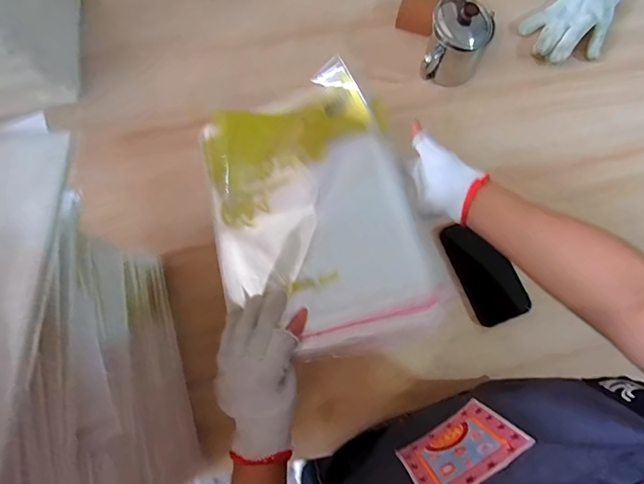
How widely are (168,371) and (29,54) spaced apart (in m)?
0.486

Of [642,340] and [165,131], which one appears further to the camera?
[165,131]

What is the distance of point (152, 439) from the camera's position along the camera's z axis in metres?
0.395

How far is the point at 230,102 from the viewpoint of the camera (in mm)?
646

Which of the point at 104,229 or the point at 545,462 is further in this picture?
the point at 104,229

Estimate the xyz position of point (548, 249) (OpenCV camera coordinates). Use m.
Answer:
(0.237, 0.007, 0.402)

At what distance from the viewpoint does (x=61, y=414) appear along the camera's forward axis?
28.2 centimetres

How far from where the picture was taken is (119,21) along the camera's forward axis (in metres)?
0.660

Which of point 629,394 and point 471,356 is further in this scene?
point 471,356

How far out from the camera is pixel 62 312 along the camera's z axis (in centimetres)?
30.0

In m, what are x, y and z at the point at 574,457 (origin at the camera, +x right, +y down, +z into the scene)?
(0.149, 0.127, 0.228)

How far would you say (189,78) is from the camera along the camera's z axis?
25.24 inches

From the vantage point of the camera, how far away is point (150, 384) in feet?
1.390

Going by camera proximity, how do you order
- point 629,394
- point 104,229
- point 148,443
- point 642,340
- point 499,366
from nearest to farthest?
point 629,394 → point 642,340 → point 148,443 → point 499,366 → point 104,229

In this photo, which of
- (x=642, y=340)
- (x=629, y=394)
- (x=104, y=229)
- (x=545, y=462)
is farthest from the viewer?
(x=104, y=229)

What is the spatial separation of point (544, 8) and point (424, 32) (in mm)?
234

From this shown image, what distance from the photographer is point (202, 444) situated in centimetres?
50.2

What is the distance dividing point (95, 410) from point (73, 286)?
0.100 m

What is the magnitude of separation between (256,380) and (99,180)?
1.356 feet

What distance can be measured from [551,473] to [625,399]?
0.265 feet

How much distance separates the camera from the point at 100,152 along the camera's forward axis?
1.968 ft

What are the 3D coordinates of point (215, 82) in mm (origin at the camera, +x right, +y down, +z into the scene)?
(-176, -263, 642)

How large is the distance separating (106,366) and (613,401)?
38.6 centimetres
